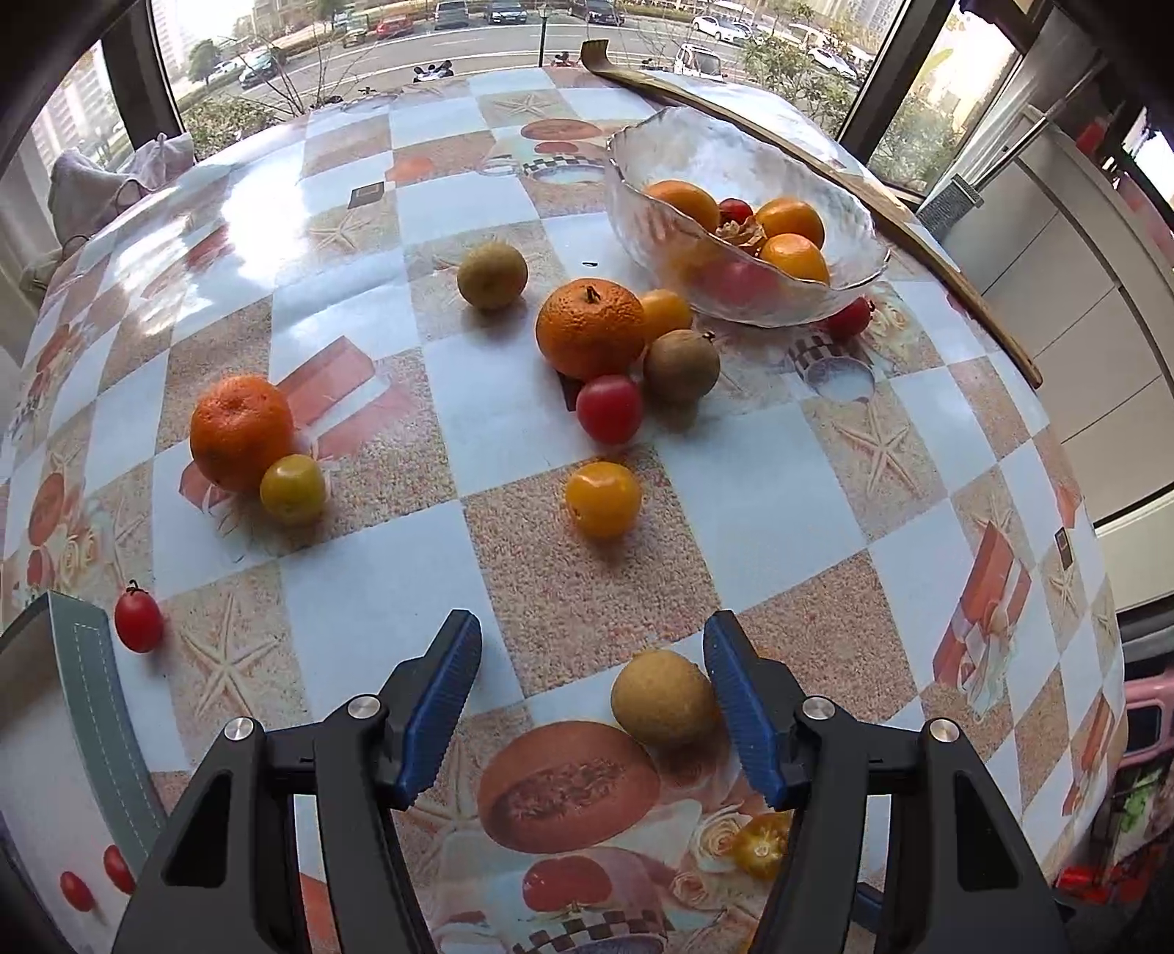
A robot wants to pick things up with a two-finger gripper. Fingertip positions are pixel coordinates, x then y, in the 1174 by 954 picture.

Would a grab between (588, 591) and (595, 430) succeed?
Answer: No

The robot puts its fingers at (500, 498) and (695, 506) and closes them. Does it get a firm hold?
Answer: Yes

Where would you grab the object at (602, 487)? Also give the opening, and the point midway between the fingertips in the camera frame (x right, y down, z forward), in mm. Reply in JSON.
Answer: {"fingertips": [[532, 477], [667, 534]], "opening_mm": 44, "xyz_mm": [2, 1, 135]}

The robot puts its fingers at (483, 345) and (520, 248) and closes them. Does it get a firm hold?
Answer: Yes

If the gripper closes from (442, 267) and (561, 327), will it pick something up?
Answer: No

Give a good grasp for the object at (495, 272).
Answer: [[430, 302], [558, 285]]

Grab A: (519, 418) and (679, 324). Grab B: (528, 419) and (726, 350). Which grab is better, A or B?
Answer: B

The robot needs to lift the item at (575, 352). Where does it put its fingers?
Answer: [[506, 332], [738, 398]]

